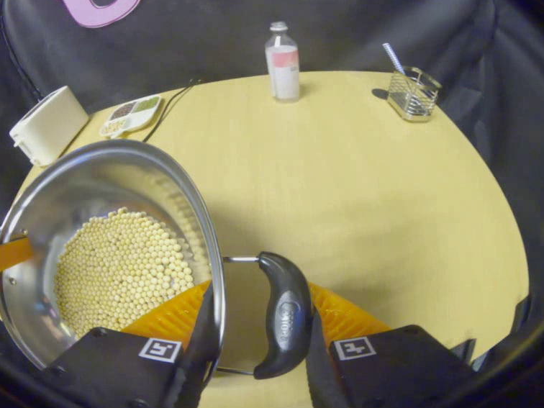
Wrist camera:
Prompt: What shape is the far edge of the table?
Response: The far edge of the table is gently curved.

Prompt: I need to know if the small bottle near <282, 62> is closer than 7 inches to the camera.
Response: nope

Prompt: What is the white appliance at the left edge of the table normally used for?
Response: Toasting bread

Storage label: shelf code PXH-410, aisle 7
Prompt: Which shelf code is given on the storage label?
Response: The shelf code is PXH-410.

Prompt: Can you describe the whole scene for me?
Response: A gripper with orange fingers is at a metal pot holding many small, round, pale yellow pieces. The pot is over a light wood-coloured table that also has a bottle, a wire basket, a divided tray and a white toaster near its edges. Dark fabric hangs behind the table.

